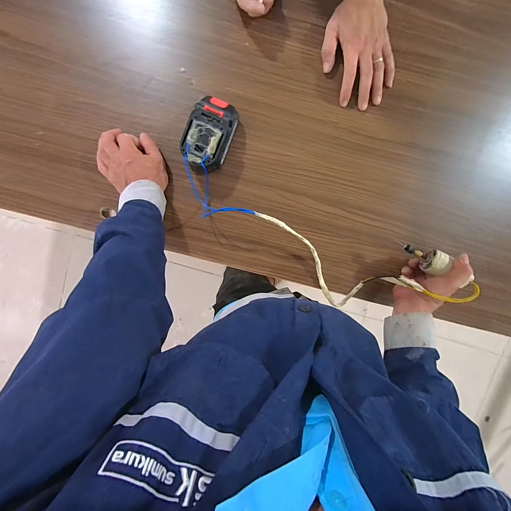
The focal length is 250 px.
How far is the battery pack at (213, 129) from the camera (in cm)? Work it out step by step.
Edges: (221, 100), (194, 170)
Actual span: about 13.9 cm
Apparent span = sqrt((221 - 194)^2 + (170 - 100)^2) = 75 px
Distance = focal length * actual span / apparent span = 250 * 13.9 / 75 = 46.3 cm
